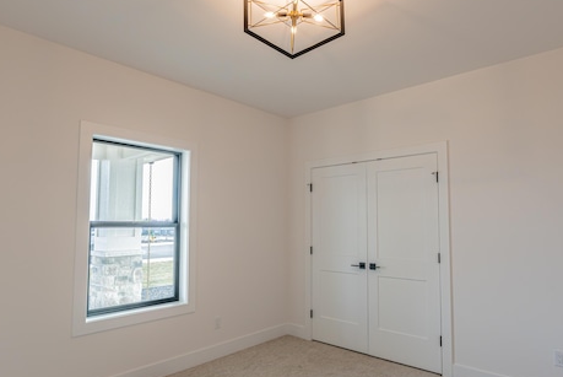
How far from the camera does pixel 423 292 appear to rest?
3.31 metres

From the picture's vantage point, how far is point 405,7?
2.31 metres

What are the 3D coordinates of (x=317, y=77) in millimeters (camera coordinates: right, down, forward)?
(346, -1041, 3414)

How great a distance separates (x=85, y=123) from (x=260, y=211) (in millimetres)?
2017

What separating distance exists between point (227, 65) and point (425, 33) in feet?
5.36

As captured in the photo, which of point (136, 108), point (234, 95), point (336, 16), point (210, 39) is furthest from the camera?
point (234, 95)

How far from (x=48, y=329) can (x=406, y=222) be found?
3140mm

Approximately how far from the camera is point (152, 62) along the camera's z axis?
317cm

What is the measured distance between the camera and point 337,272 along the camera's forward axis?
158 inches

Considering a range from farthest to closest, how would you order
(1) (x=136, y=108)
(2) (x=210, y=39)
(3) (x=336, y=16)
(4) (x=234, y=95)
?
(4) (x=234, y=95) → (1) (x=136, y=108) → (2) (x=210, y=39) → (3) (x=336, y=16)

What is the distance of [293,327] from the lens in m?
4.36

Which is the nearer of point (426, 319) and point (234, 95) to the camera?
point (426, 319)

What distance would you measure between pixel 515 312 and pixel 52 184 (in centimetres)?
378

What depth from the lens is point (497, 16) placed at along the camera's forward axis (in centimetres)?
236

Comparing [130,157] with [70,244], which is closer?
[70,244]

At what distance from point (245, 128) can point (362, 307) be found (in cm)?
241

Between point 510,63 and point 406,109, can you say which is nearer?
point 510,63

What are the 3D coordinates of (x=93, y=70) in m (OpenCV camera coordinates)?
(-1.53, -0.96, 3.07)

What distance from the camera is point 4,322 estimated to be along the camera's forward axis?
8.25 feet

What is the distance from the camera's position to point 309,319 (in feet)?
13.8

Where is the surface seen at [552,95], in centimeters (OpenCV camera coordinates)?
(215, -74, 273)

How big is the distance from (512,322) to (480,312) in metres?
0.25

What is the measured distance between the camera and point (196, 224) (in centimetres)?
365
